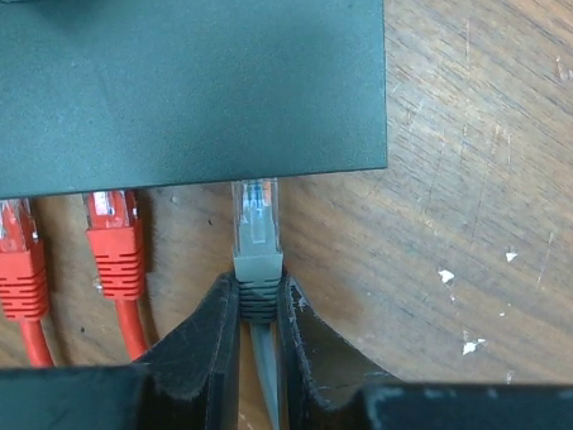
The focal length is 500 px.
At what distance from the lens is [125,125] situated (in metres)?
0.11

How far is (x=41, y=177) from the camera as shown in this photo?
112 millimetres

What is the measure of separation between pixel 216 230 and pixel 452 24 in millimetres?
86

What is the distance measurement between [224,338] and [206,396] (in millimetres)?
29

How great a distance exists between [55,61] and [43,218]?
2.20 inches

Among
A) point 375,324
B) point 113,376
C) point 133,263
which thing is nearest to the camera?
point 113,376

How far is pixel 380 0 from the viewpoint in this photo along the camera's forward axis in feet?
0.35

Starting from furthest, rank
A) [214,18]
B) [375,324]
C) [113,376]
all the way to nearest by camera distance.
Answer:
[375,324] → [214,18] → [113,376]

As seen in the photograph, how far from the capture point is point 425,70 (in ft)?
0.45

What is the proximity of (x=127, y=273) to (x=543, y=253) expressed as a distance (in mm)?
122

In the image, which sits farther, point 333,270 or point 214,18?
point 333,270

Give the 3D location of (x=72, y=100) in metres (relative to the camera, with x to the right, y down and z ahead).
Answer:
(-0.048, -0.025, 0.109)

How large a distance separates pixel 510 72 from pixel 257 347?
0.10m

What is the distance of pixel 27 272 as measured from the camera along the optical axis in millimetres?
137

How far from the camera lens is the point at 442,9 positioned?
13.3cm

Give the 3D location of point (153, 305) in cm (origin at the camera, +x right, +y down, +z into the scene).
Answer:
(-4.1, 2.8, 15.2)

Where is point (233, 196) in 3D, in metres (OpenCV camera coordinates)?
(-0.014, -0.005, 0.130)

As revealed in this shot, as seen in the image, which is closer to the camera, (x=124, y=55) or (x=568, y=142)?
(x=124, y=55)

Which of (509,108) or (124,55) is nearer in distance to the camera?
(124,55)

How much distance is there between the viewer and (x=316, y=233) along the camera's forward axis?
0.15 metres

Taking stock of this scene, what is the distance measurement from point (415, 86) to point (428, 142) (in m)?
0.02

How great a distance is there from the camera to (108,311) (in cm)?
15.2

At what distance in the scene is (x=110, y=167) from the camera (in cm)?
11.3
